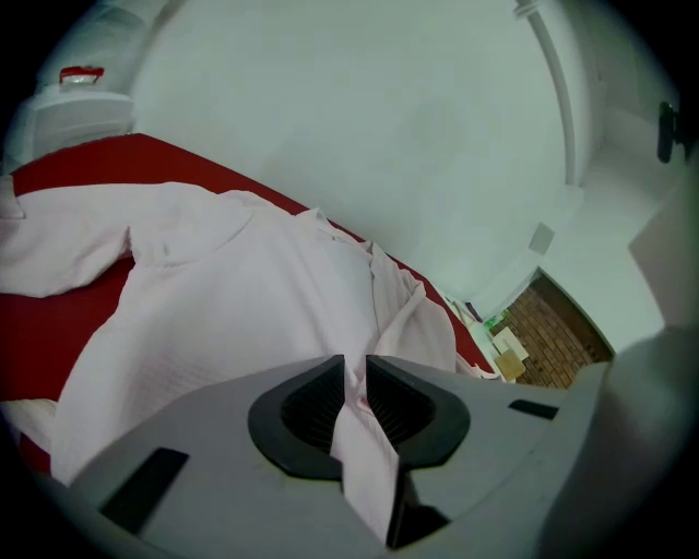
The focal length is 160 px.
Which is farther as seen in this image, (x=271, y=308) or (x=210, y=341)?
(x=271, y=308)

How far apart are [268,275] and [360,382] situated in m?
0.129

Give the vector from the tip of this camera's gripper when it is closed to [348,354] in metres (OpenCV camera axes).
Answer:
(-0.011, 0.015, 0.029)

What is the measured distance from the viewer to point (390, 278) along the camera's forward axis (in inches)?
14.45

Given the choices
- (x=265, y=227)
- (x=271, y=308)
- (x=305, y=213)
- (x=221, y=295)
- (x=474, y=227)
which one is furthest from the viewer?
(x=474, y=227)

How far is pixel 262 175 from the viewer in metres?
0.349

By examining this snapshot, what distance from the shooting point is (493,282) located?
3.489 ft

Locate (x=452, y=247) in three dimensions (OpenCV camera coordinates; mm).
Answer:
(468, -143, 698)

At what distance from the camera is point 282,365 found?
0.334 ft

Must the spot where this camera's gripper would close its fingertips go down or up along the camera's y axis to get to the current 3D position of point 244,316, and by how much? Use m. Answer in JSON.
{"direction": "up", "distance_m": 0.026}

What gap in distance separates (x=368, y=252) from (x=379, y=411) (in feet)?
1.238

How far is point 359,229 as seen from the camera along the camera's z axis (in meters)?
0.528

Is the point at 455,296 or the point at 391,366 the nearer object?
the point at 391,366

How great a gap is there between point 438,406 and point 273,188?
1.625ft

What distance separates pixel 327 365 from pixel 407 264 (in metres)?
0.658

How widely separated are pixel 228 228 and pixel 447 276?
37.15 inches

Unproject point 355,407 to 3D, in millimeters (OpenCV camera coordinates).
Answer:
(2, 99, 106)

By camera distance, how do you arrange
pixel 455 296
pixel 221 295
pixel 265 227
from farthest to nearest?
pixel 455 296
pixel 265 227
pixel 221 295

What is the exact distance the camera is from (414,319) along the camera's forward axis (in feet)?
0.888

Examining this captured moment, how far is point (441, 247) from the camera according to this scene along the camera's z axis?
2.221 feet

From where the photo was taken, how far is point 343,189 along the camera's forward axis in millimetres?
432

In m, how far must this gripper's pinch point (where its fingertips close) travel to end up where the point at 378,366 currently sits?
0.024

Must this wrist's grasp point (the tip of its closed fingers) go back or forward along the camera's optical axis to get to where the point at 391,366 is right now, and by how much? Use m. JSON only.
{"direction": "back", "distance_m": 0.024}

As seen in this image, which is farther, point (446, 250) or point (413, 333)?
point (446, 250)

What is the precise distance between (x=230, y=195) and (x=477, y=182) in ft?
2.561

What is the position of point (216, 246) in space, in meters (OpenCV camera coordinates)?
(-0.123, -0.029, 0.123)

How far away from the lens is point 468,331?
1.797 ft
